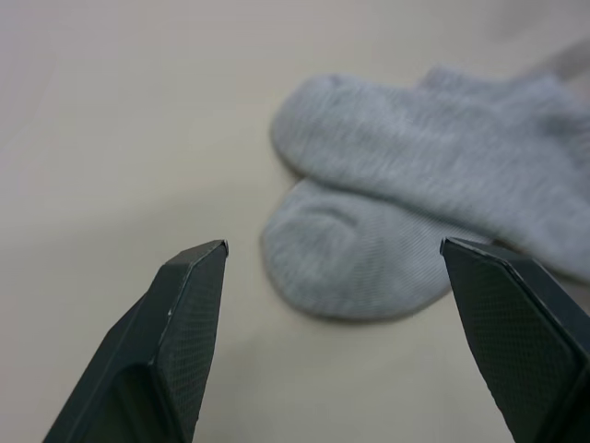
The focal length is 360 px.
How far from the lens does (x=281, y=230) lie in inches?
6.25

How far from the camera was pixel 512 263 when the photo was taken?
7.2 centimetres

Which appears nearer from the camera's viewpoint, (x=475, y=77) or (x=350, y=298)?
(x=350, y=298)

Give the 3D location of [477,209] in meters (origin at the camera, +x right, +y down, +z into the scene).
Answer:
(0.081, -0.005, 0.160)

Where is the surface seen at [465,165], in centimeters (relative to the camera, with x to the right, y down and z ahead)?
(8.3, -2.6, 17.6)

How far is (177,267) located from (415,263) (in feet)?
0.338

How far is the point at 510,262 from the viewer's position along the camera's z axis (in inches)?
2.86

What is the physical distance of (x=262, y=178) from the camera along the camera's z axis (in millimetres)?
178

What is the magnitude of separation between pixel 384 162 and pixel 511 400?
0.407ft

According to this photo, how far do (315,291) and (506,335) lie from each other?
79mm

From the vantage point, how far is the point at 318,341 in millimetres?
130

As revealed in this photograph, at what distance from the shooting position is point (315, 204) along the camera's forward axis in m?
0.166

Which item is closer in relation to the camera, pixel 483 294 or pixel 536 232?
pixel 483 294

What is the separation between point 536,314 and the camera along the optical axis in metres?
0.063

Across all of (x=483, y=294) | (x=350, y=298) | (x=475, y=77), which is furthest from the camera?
(x=475, y=77)

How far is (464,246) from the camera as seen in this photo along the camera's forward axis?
0.089 m

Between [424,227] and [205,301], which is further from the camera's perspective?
[424,227]

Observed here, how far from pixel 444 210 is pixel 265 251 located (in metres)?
0.080

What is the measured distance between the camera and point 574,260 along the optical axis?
14.8 centimetres

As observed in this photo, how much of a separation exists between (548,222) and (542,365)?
120mm

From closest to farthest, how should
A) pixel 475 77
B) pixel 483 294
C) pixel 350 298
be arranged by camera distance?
1. pixel 483 294
2. pixel 350 298
3. pixel 475 77

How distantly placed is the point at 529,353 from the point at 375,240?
90 millimetres

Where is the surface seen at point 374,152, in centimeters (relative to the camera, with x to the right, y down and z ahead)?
(4.0, -3.3, 18.1)
